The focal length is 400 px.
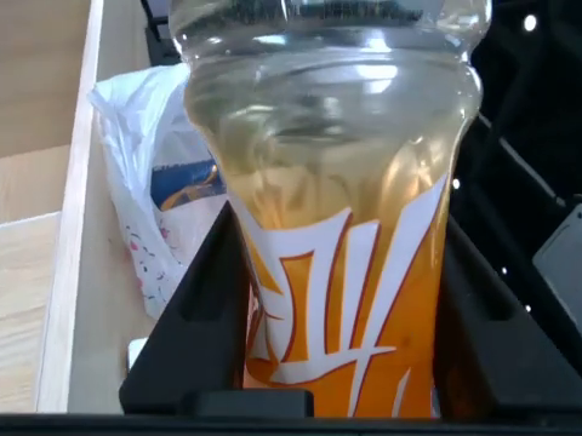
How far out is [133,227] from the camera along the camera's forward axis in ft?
1.149

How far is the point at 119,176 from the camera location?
333 mm

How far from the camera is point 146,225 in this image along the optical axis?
352 mm

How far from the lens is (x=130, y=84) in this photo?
375 mm

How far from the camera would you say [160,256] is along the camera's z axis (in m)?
0.379
